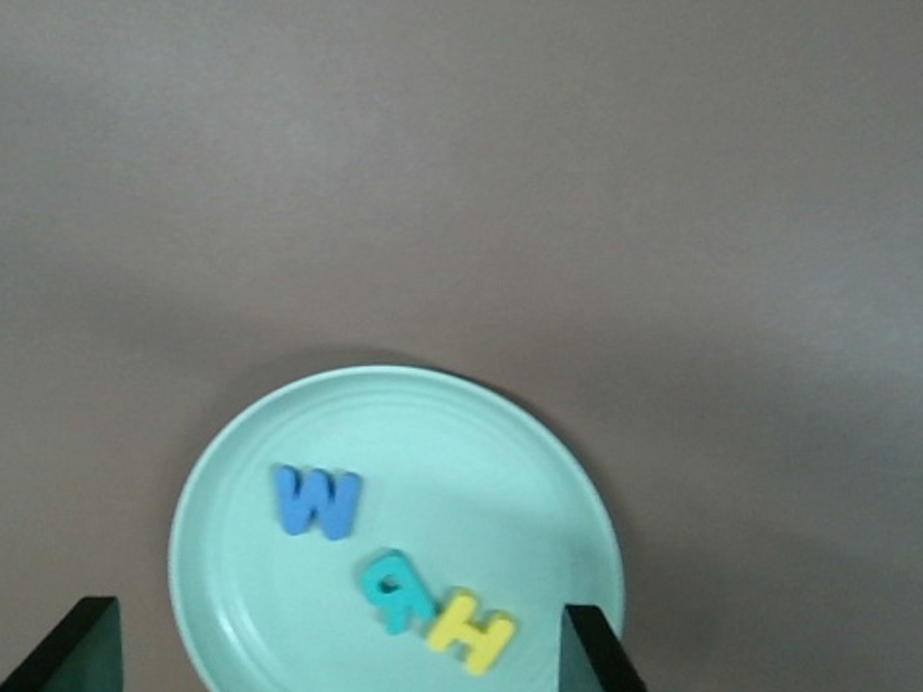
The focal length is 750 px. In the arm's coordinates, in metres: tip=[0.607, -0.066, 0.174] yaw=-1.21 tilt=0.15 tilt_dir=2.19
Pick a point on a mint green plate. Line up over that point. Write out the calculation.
Mint green plate: pixel (471, 490)
Going straight down, the gripper lands at: (422, 448)
Error right in the picture ≈ 0.022 m
Error up in the picture ≈ -0.019 m
Picture right, in the arm's axes = (cos(yaw), sin(yaw)) = (cos(-1.21), sin(-1.21)) = (0.353, -0.936)
Picture up, in the arm's axes = (-sin(yaw), cos(yaw)) = (0.936, 0.353)
Move = error right × picture right + error up × picture up = 0.022 × (0.353, -0.936) + (-0.019) × (0.936, 0.353) = (-0.010, -0.027) m
New position = tip + move = (0.607, -0.066) + (-0.010, -0.027) = (0.597, -0.093) m
Length of the move = √((-0.010)² + (-0.027)²) = 0.029 m
Already lined up (within 0.02 m)? 0.029 ≥ 0.02, so no
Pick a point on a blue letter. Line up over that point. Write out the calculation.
Blue letter: pixel (326, 496)
Going straight down, the gripper lands at: (422, 448)
Error right in the picture ≈ -0.044 m
Error up in the picture ≈ -0.022 m
Picture right, in the arm's axes = (cos(yaw), sin(yaw)) = (cos(-1.21), sin(-1.21)) = (0.353, -0.936)
Picture up, in the arm's axes = (-sin(yaw), cos(yaw)) = (0.936, 0.353)
Move = error right × picture right + error up × picture up = -0.044 × (0.353, -0.936) + (-0.022) × (0.936, 0.353) = (-0.036, 0.033) m
New position = tip + move = (0.607, -0.066) + (-0.036, 0.033) = (0.571, -0.033) m
Length of the move = √((-0.036)² + 0.033²) = 0.049 m
Already lined up (within 0.02 m)? 0.049 ≥ 0.02, so no
